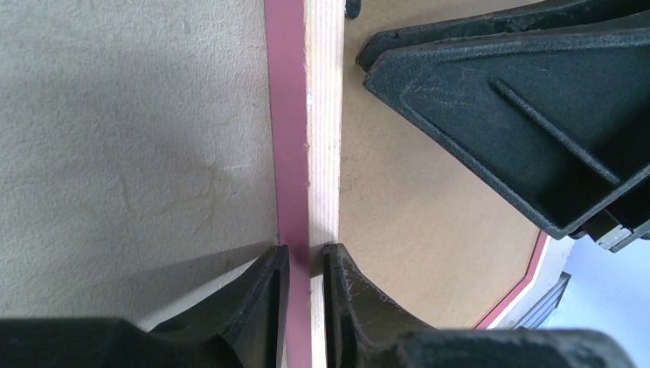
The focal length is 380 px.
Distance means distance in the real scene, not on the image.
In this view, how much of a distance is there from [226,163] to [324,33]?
5.2cm

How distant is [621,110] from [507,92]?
1.33 inches

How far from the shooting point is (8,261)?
0.309 ft

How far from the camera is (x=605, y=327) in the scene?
2.184ft

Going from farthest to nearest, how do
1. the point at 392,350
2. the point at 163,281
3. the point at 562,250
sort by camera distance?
the point at 562,250
the point at 163,281
the point at 392,350

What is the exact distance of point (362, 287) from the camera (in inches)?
3.81

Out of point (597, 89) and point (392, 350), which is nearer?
point (392, 350)

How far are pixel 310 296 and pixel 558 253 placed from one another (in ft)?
1.87

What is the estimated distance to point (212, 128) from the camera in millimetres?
118

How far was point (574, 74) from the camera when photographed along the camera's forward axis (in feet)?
0.35

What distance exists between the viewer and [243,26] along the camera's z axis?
0.11 metres

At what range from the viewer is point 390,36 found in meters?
0.13

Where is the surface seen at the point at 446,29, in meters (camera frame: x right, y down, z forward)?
(0.042, -0.054, 0.130)

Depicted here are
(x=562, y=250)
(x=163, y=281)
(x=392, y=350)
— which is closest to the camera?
(x=392, y=350)

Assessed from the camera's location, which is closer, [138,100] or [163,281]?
[138,100]

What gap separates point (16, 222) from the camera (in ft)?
0.30

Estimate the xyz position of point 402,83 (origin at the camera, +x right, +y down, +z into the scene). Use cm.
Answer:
(2.3, -3.0, 11.1)

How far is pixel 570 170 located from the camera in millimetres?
119

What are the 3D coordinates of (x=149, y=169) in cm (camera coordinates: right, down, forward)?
(-5.1, -0.4, 10.9)

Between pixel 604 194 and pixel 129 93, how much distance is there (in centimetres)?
13.8

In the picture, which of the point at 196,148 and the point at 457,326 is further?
the point at 457,326

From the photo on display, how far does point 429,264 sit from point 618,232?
14.2 centimetres
